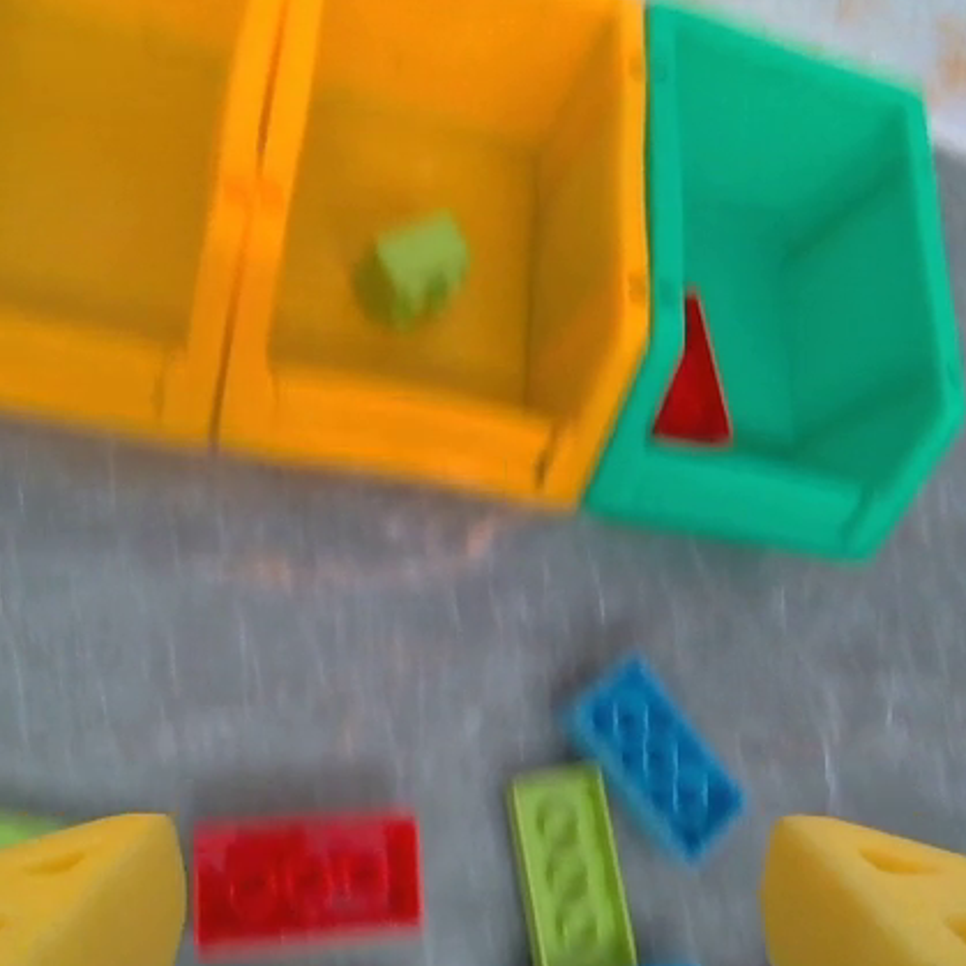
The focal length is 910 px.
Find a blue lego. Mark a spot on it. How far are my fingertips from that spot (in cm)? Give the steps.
Where the fingertips would meet: at (470, 858), depth: about 9.4 cm
Blue lego: at (625, 722), depth: about 30.4 cm
Forward = object depth - fingertip depth = 30.4 - 9.4 = 21.0 cm
Right of the fingertips: about 5.5 cm
Down from the fingertips: about 3.2 cm
Straight-line distance = sqrt(forward^2 + right^2 + down^2) = sqrt(21.0^2 + 5.5^2 + 3.2^2) = 21.9 cm
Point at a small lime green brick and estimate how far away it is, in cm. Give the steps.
Location: (411, 273)
Edges: (357, 296), (467, 252)
Span in pixels = sqrt((467 - 357)^2 + (296 - 252)^2) = 118 px
Physical span: about 4.3 cm
Distance = focal length * physical span / span in pixels = 910 * 4.3 / 118 = 33.2 cm
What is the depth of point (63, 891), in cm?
7.3
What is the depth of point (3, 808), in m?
0.257
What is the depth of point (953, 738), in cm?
36.5
